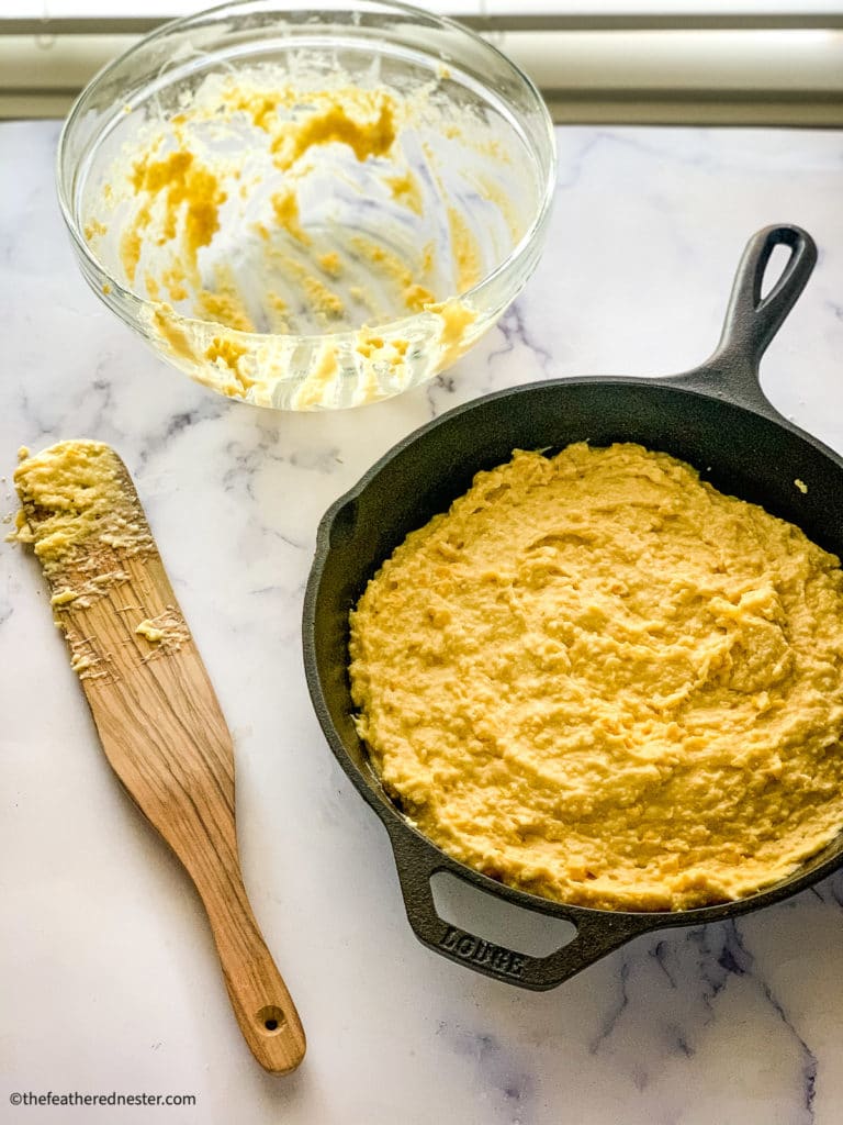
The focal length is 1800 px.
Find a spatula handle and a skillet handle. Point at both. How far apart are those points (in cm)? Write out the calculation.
Spatula handle: at (250, 975), depth: about 80.3 cm
Skillet handle: at (498, 955), depth: about 74.8 cm
Difference across the image: about 11.0 cm
Depth difference = 80.3 - 74.8 = 5.5 cm
Total distance = sqrt(difference across the image^2 + depth difference^2) = sqrt(11.0^2 + 5.5^2) = 12.3 cm
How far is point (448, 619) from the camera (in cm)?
86.3
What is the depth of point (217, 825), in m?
0.84
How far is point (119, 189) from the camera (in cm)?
98.9
